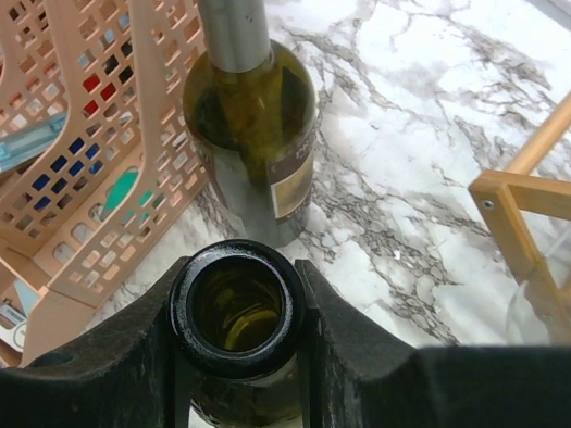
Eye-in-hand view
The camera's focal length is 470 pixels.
Question: Estimate depth: the bottle near 237,309. (Unit: cm)
Answer: 11.9 cm

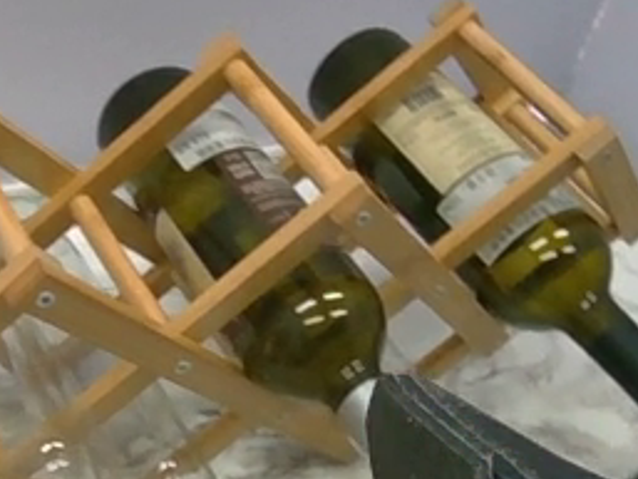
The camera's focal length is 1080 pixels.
Question: Estimate depth: pixel 594,217. (Unit: cm)
Answer: 62.1 cm

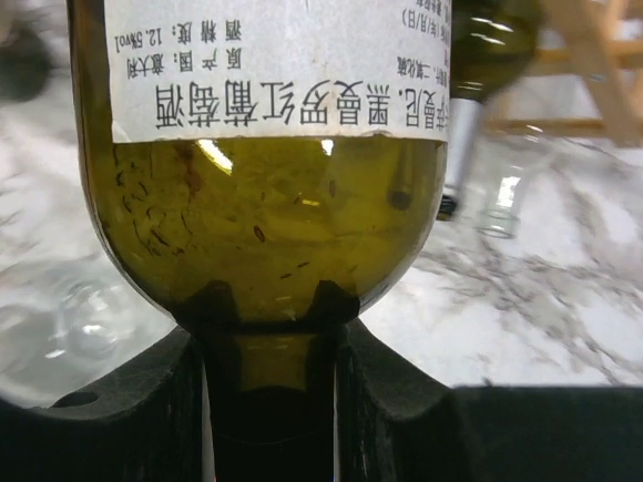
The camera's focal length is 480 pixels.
Question: Estimate depth: pixel 570,161. (Unit: cm)
Answer: 46.6 cm

